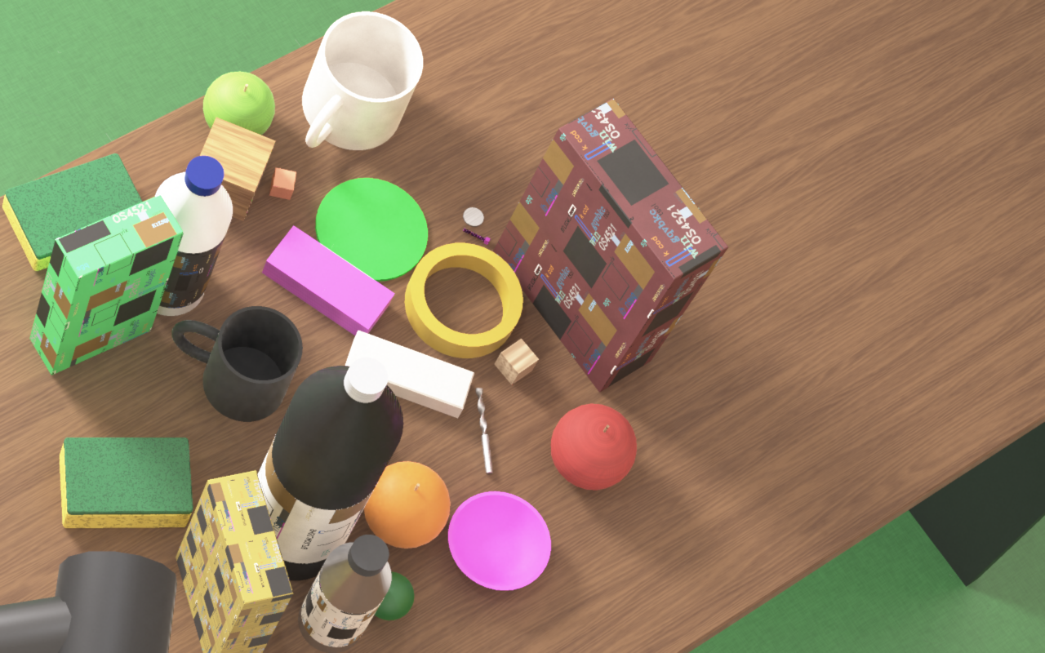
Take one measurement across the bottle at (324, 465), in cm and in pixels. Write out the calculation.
Actual span: about 8.6 cm
Endpoints: (275, 438), (372, 491)
Apparent span = sqrt((372 - 275)^2 + (491 - 438)^2) = 111 px
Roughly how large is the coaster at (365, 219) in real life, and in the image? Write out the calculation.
Actual span: about 9.8 cm
Endpoints: (327, 194), (421, 256)
Apparent span = sqrt((421 - 327)^2 + (256 - 194)^2) = 113 px
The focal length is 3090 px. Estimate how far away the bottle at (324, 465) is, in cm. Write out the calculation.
Depth = focal length * actual span / apparent span = 3090 * 8.6 / 111 = 239.4 cm
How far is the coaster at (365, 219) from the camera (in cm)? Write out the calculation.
Depth = focal length * actual span / apparent span = 3090 * 9.8 / 113 = 268.0 cm
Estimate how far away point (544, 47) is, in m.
2.82
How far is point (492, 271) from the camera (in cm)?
268.5
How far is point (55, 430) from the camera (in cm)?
253.7
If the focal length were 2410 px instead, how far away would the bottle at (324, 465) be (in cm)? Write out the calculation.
Depth = focal length * actual span / apparent span = 2410 * 8.6 / 111 = 186.7 cm
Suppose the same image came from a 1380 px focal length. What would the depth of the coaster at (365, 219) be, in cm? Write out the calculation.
Depth = focal length * actual span / apparent span = 1380 * 9.8 / 113 = 119.7 cm
